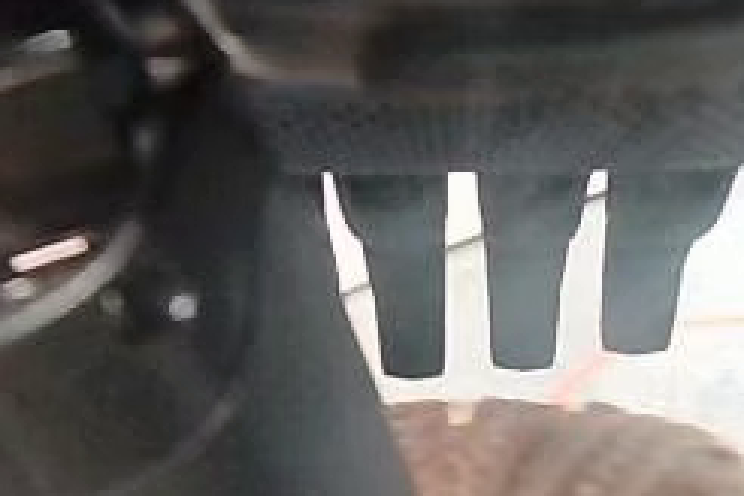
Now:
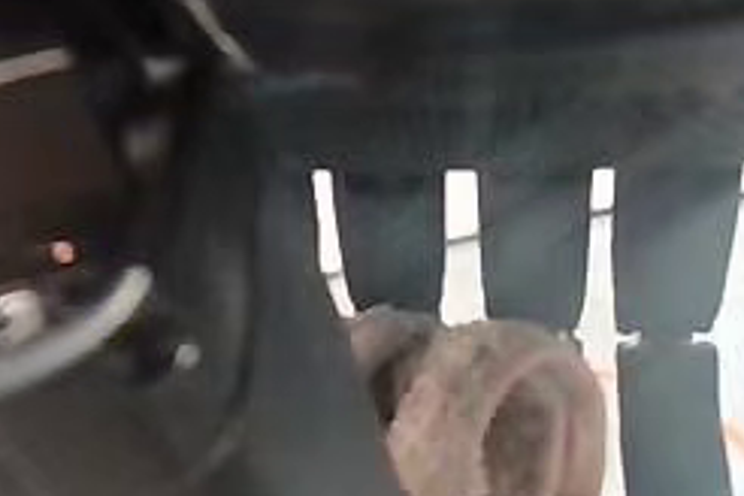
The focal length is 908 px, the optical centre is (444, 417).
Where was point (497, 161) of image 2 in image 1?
on the gripper
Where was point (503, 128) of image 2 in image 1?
on the gripper
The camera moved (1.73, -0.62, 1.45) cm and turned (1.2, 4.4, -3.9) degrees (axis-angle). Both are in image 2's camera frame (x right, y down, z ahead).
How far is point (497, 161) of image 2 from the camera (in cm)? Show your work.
Match in image 1: it moves with the camera, so can't triangulate
Depth: about 7.1 cm
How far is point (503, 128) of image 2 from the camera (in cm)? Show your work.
Match in image 1: it moves with the camera, so can't triangulate
Depth: about 6.6 cm
